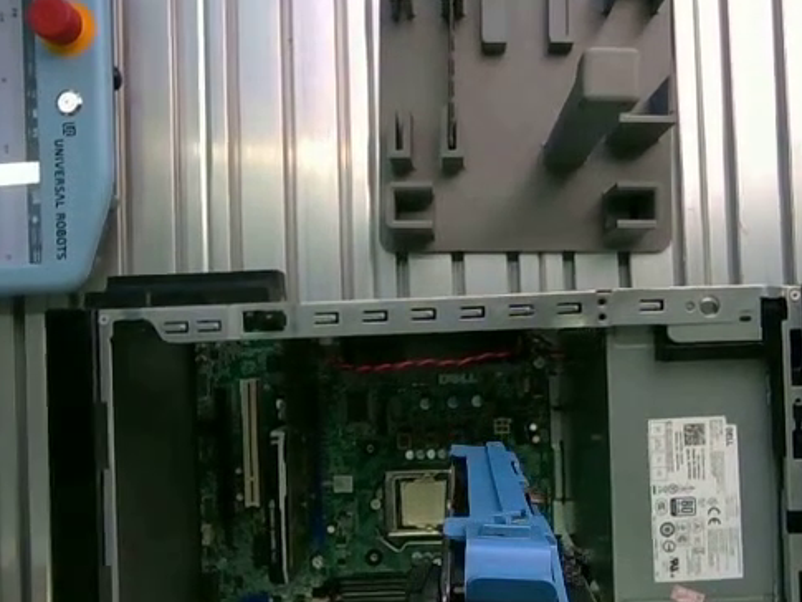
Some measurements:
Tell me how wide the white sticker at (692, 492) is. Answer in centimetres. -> 4.2 cm
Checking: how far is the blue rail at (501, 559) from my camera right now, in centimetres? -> 13.5 cm
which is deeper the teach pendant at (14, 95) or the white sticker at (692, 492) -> the teach pendant
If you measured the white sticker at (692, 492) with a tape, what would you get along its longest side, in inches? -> 3.1 in
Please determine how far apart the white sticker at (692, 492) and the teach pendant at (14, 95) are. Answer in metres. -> 0.485 m
